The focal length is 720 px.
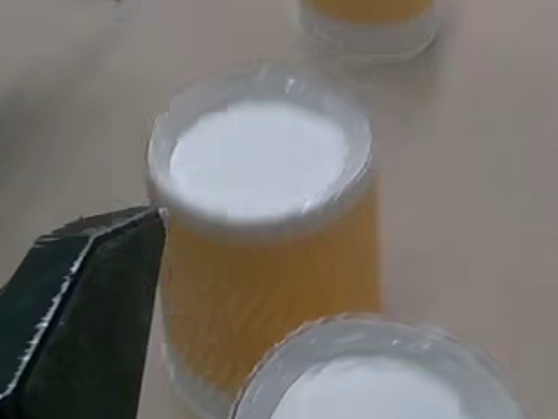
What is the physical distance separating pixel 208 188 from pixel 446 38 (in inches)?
8.60

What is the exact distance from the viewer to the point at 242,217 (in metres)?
0.15

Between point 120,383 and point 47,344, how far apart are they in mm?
19

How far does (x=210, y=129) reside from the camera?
0.553ft

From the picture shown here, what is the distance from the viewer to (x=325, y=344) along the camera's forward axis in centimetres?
13.0

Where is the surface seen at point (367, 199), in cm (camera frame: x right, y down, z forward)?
(2.3, -0.3, 18.2)

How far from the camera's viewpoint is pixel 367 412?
12.2 cm

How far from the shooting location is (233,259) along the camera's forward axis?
161mm

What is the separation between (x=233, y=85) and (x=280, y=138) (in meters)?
0.02

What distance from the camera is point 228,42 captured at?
33.6 cm

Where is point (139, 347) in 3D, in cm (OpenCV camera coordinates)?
(-1.8, 1.8, 9.3)

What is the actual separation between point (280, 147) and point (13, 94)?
0.18 metres

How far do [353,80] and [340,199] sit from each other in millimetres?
171

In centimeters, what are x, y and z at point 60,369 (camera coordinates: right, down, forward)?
(-2.0, 1.5, 6.7)

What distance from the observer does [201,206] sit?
6.11 inches

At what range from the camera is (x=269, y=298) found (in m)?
0.17

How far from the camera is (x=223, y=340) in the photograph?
0.18m

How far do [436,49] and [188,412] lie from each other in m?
0.21
